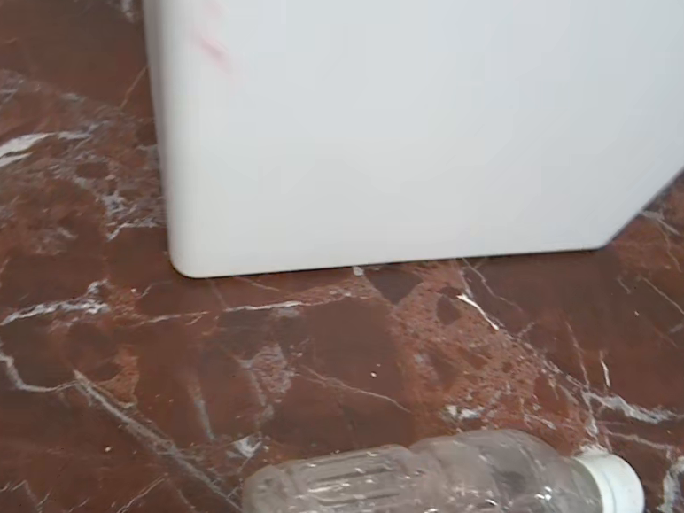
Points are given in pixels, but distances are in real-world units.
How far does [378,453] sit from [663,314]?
0.23 m

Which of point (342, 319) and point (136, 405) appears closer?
point (136, 405)

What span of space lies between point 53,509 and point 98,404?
51 millimetres

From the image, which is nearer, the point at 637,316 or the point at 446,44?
the point at 446,44

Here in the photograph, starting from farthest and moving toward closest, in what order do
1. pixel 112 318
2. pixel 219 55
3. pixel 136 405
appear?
pixel 112 318
pixel 136 405
pixel 219 55

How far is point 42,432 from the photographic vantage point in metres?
0.25

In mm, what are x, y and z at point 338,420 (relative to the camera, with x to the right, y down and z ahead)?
(-3, 77, 295)

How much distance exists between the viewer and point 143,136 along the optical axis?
14.72 inches

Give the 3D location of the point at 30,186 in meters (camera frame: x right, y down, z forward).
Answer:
(-0.183, -0.039, 0.331)

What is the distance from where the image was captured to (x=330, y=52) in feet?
0.73

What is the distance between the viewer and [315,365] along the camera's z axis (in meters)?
0.31

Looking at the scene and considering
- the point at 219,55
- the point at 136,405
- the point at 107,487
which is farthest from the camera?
the point at 136,405

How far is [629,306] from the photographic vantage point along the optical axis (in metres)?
0.38

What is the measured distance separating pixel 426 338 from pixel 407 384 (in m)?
0.03

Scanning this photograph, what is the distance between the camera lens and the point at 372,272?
35.4 centimetres

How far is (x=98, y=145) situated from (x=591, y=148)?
26.6cm

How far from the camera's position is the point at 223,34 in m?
0.21

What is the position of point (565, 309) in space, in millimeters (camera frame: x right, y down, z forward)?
(123, 32, 372)

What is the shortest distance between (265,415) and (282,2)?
6.68 inches

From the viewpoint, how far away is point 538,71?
0.26 meters

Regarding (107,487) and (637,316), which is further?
(637,316)

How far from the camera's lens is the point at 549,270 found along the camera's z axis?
0.39m

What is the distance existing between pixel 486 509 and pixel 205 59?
0.18 m
